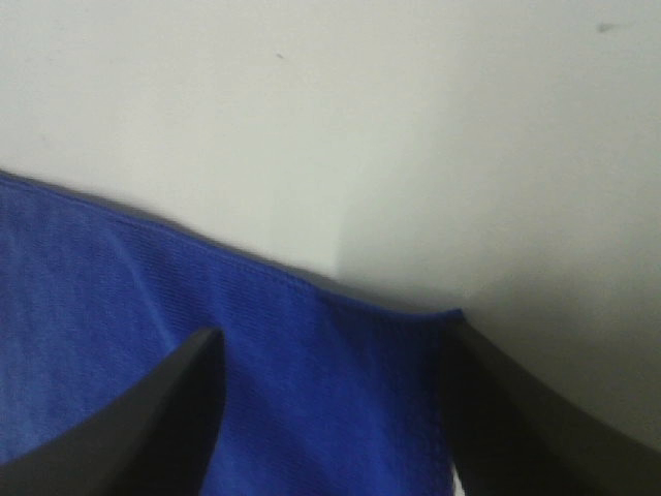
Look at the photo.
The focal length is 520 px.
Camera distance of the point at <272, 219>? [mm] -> Along the camera's viewing axis, the point at <272, 219> is 149 mm out.
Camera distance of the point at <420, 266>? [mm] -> Along the camera's viewing axis, the point at <420, 266> is 123 mm out.
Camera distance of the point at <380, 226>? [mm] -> Along the camera's viewing axis, the point at <380, 226> is 129 mm out.
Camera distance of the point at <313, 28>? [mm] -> Along the camera's viewing axis, the point at <313, 28> is 134 mm out.
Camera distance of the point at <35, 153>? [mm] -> Along the camera's viewing axis, the point at <35, 153> is 222 mm out.
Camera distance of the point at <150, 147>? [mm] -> Along the camera's viewing axis, the point at <150, 147> is 177 mm out.
